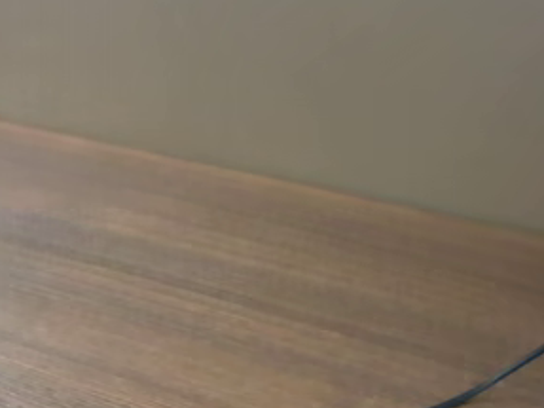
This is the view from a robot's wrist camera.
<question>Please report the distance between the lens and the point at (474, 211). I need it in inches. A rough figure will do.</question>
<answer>24</answer>
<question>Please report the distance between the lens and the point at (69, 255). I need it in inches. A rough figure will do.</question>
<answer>18</answer>
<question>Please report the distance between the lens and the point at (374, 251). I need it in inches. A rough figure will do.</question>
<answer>21</answer>
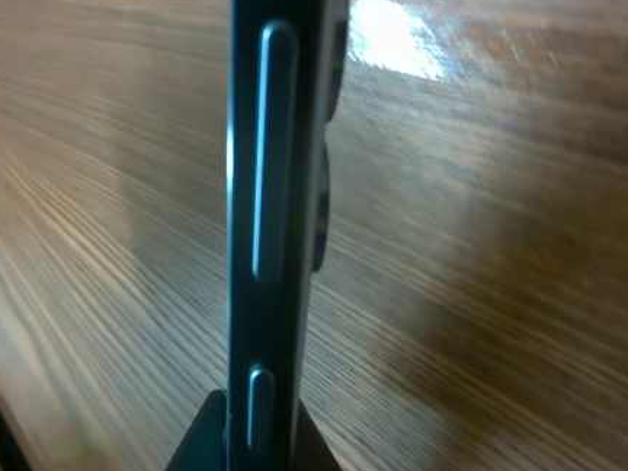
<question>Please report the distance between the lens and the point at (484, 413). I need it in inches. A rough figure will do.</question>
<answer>5</answer>
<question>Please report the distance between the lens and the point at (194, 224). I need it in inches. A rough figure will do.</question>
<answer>8</answer>
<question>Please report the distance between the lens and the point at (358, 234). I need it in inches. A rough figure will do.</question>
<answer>6</answer>
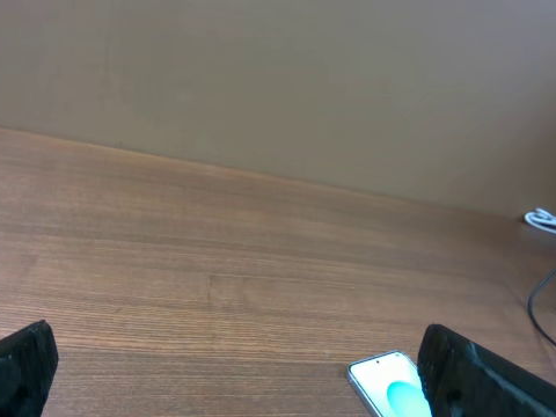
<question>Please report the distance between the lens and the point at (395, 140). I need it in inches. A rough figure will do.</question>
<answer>27</answer>
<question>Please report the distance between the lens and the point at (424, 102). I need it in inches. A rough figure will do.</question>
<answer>26</answer>
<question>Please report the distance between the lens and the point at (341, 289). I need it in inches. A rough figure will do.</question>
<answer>17</answer>
